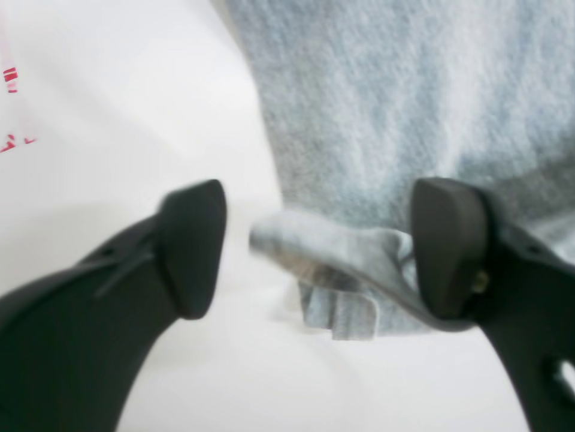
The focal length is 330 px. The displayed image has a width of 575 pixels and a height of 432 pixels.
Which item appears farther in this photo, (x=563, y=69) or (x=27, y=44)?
(x=27, y=44)

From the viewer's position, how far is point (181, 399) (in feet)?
0.713

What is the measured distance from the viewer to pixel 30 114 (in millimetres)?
218

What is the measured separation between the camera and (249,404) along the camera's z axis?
8.10 inches

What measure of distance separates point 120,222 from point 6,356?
167mm

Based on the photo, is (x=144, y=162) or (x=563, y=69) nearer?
(x=563, y=69)

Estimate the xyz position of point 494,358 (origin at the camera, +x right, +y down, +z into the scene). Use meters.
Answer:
(0.115, 0.079, 0.166)

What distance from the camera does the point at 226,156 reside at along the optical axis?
18.9 centimetres

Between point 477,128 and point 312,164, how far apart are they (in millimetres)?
87

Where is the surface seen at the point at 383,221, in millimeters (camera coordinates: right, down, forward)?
(52, 3, 171)

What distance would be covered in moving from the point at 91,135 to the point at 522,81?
0.240 m

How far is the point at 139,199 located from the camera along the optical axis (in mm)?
206

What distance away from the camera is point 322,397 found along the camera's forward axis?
193 mm

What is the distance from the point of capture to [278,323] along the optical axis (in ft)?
0.637

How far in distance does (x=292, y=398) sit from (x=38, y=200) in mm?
201

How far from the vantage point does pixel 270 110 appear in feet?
0.591

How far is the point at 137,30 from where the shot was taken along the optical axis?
0.635ft

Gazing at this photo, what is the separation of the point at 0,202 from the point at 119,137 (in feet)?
0.321

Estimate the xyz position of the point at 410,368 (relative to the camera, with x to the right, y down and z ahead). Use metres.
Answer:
(0.070, 0.087, 0.177)

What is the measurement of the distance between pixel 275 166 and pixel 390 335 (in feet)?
0.376
